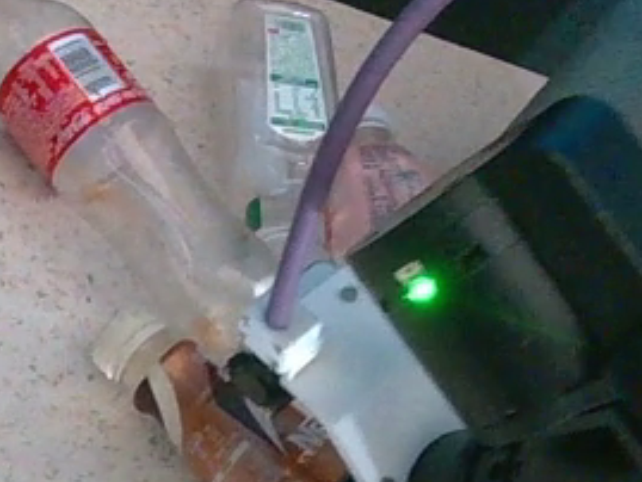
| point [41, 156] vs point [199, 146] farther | point [199, 146] |
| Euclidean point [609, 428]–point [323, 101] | 31.8 cm |
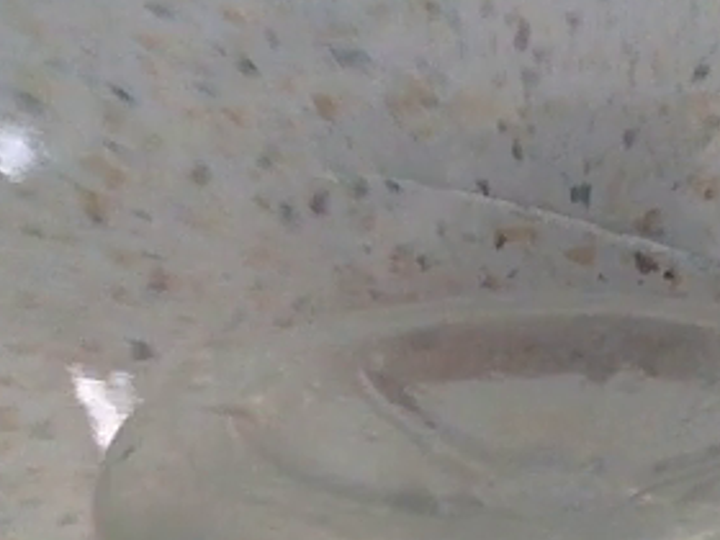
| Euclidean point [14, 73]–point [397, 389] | 6.1 cm |
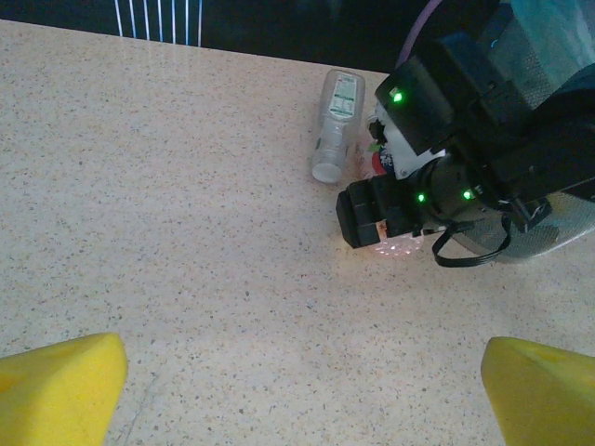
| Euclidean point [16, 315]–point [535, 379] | 36.5 cm |
